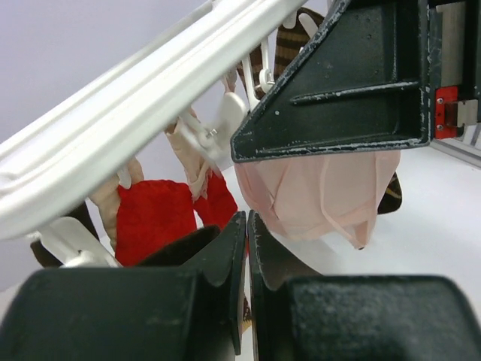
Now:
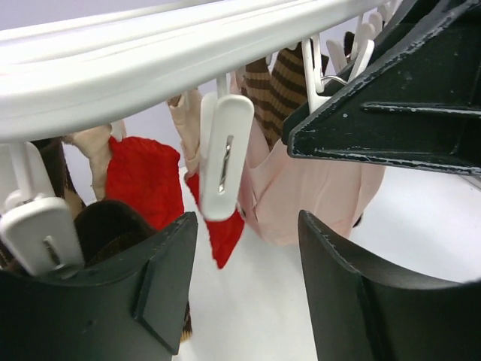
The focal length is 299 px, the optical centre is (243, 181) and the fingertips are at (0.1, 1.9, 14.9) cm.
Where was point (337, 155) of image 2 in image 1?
[278, 152]
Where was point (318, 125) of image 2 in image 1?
[253, 127]
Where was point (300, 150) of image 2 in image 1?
[242, 154]
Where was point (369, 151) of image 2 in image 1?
[310, 143]
